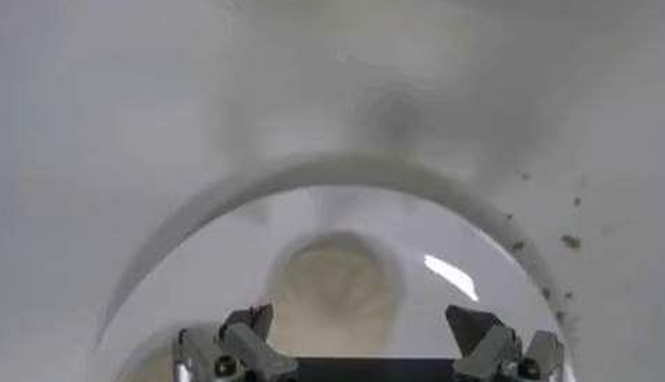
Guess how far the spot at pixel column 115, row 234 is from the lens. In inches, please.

approximately 11.6 in

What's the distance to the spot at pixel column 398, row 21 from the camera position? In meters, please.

approximately 0.330 m

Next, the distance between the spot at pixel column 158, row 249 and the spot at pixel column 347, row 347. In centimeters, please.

approximately 13.8 cm

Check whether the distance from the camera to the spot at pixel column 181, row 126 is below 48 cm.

yes

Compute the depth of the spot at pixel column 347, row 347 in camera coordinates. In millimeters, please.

approximately 301 mm

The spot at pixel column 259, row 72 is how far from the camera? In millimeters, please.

approximately 314 mm

